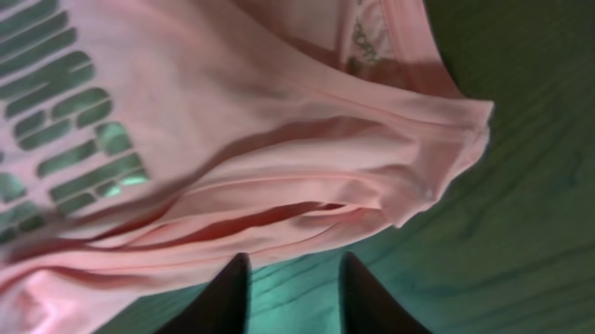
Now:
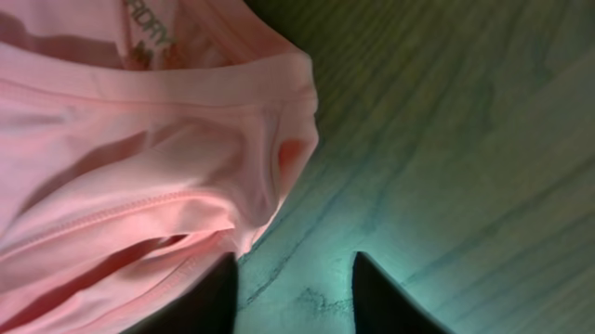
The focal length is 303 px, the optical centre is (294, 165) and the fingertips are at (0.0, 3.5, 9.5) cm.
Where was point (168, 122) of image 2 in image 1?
[358, 118]
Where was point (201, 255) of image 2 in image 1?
[348, 223]
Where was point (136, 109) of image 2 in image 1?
[337, 103]
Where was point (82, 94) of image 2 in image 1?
[307, 82]
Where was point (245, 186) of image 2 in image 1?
[414, 180]
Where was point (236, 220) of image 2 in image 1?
[386, 203]
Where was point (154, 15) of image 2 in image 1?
[367, 40]
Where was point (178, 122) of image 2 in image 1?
[367, 121]
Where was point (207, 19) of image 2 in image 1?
[406, 57]
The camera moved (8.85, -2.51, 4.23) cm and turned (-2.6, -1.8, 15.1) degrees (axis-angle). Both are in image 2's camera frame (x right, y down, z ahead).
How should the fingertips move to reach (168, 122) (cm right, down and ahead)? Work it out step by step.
In image 1: (358, 118)
Lens distortion: small
Without the rotation = (358, 118) rotated by (2.6, 1.8, -15.1) degrees = (352, 87)
Disparity in x = 352 - 168 = 184 px
Pixels from centre = 352 - 294 = 58 px
Depth = (focal length * move right - pixels from centre * move ahead) / disparity = (303 * 8.85 - 58 * 4.23) / 184 = (2681.55 - 245.34) / 184 = 2436.21 / 184 = 13.2 cm
Right of the camera = (x - centre x) * depth / focal length = (168 - 294) * 13.2 / 303 = -5.5 cm
Down from the camera = (y - centre y) * depth / focal length = (122 - 165) * 13.2 / 303 = -1.9 cm
From the fingertips = (right, down, depth) - fingertips = (-5.5, -1.9, 13.2) - (0.0, 3.5, 9.5) = (-5.5, -5.4, 3.7) cm
Would closing now pinch that exact spot? no
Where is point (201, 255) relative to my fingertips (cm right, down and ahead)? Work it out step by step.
In image 1: (348, 223)
Lens distortion: small
Without the rotation = (348, 223) rotated by (2.6, 1.8, -15.1) degrees = (369, 192)
Disparity in x = 369 - 201 = 168 px
Pixels from centre = 369 - 294 = 75 px
Depth = (focal length * move right - pixels from centre * move ahead) / disparity = (303 * 8.85 - 75 * 4.23) / 168 = (2681.55 - 317.25) / 168 = 2364.3 / 168 = 14.1 cm
Right of the camera = (x - centre x) * depth / focal length = (201 - 294) * 14.1 / 303 = -4.3 cm
Down from the camera = (y - centre y) * depth / focal length = (255 - 165) * 14.1 / 303 = 4.2 cm
From the fingertips = (right, down, depth) - fingertips = (-4.3, 4.2, 14.1) - (0.0, 3.5, 9.5) = (-4.3, 0.7, 4.6) cm
Would closing now pinch that exact spot? no
